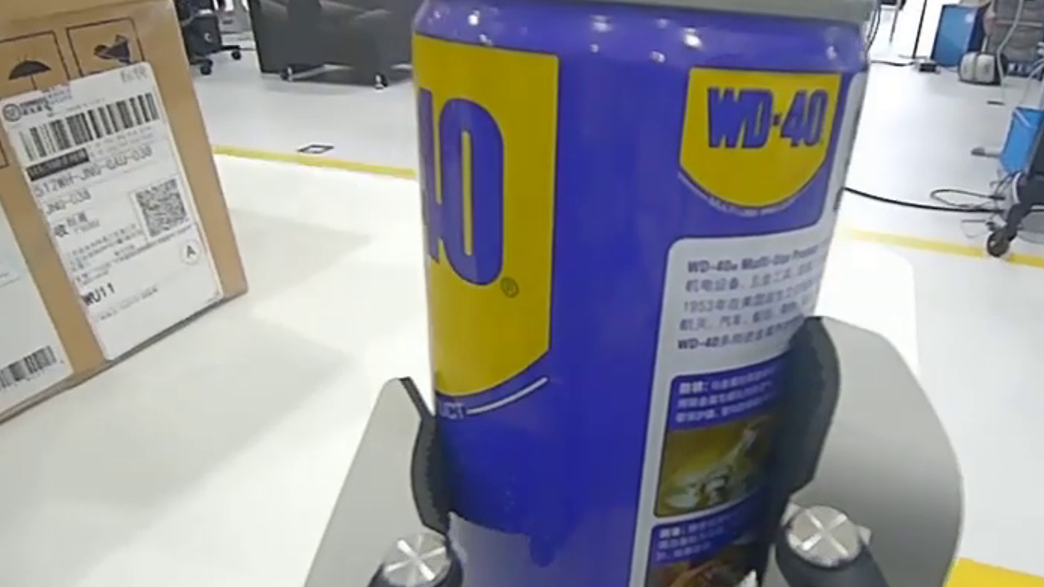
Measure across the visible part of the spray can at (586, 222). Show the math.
Real size ≈ 5.5 cm
Edge pixels: (422, 222), (835, 222)
Size in the image = 835 - 422 = 413 px
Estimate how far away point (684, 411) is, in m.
0.097
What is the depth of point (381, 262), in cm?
47.6
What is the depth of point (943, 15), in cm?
532.8
